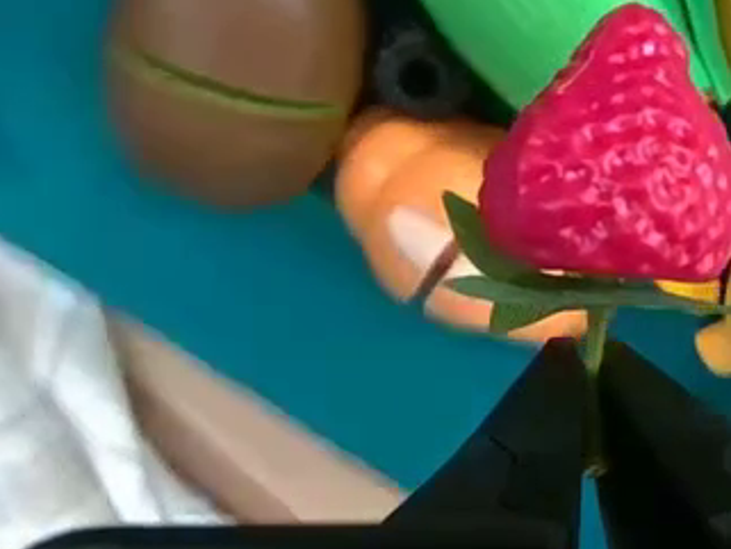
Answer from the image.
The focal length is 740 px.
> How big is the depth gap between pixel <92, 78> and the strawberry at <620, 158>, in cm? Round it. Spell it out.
nine centimetres
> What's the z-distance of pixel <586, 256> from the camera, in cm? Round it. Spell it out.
eight centimetres
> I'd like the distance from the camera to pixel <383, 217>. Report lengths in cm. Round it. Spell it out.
sixteen centimetres
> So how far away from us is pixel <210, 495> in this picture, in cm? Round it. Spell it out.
twenty-five centimetres
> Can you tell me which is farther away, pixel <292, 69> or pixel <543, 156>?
pixel <292, 69>
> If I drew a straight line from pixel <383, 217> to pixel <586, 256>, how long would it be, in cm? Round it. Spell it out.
eight centimetres
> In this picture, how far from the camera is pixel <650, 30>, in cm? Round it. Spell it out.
nine centimetres
